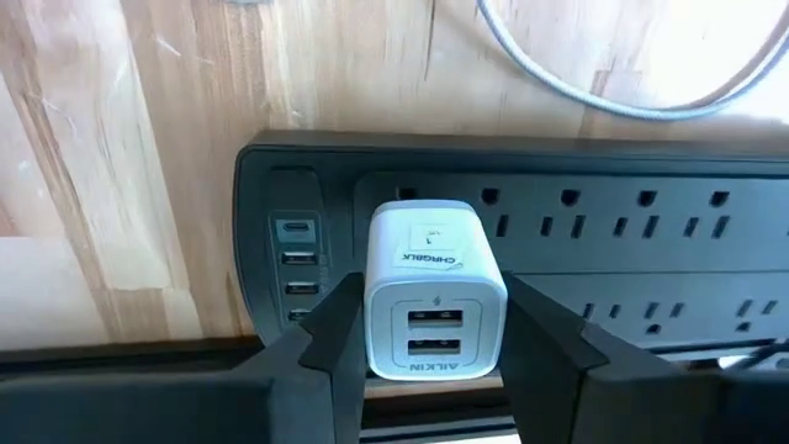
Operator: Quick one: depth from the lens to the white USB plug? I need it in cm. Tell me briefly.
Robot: 8.3 cm.
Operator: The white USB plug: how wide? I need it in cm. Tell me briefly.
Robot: About 3.0 cm.
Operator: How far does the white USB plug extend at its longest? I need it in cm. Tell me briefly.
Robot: Roughly 4.5 cm at its longest.
